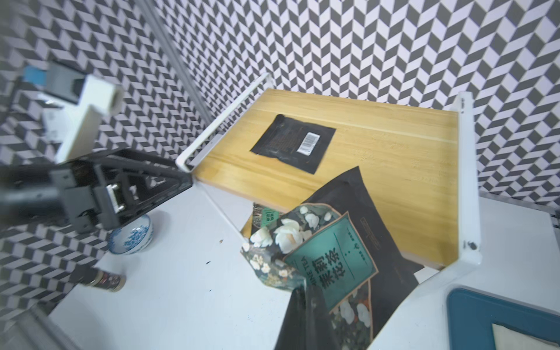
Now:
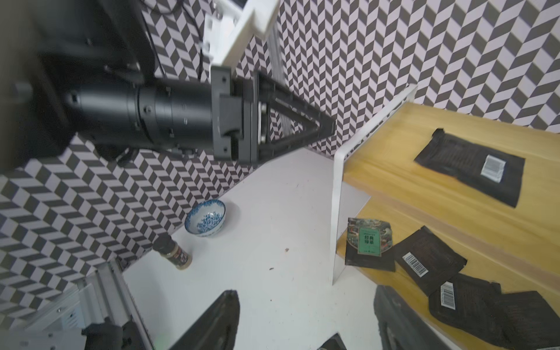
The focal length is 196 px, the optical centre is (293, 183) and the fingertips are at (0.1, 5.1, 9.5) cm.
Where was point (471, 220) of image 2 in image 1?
[280, 192]
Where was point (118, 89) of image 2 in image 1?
out of view
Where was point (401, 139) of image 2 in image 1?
[251, 130]
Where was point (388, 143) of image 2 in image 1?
[239, 136]
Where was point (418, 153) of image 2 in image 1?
[256, 142]
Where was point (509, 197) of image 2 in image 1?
[311, 166]
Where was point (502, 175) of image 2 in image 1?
[313, 148]
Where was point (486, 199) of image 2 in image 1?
[297, 171]
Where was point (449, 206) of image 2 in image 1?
[267, 184]
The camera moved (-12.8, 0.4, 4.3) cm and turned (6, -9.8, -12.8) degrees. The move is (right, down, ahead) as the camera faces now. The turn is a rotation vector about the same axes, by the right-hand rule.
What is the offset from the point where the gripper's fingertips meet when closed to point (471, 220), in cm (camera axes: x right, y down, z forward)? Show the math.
In image 1: (280, 192)
Lens distortion: small
With the camera's turn undone = (280, 192) rotated by (-6, 9.8, 12.8) degrees = (309, 213)
Shift in x = 309 - 471 = -162 px
Pixels from centre = 309 - 293 = 16 px
Depth = (focal length * move right - pixels from centre * move ahead) / shift = (196 * (-12.8) - 16 * 4.3) / (-162) = (-2508.8 - 68.8) / (-162) = -2577.6 / (-162) = 15.9 cm
Right of the camera: about 14.3 cm
Down from the camera: about 2.8 cm
From the fingertips = (right, down, depth) - fingertips = (14.3, 2.8, 15.9) - (0.1, 5.1, 9.5) = (14.2, -2.3, 6.4) cm
Between the fingers? no
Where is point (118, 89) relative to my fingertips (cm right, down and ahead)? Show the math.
In image 1: out of view, so can't triangulate
Estimated depth: about 14.8 cm
Right of the camera: about -13.3 cm
Down from the camera: about -6.6 cm
From the fingertips = (right, down, depth) - fingertips = (-13.3, -6.6, 14.8) - (0.1, 5.1, 9.5) = (-13.4, -11.7, 5.3) cm
Between the fingers? no
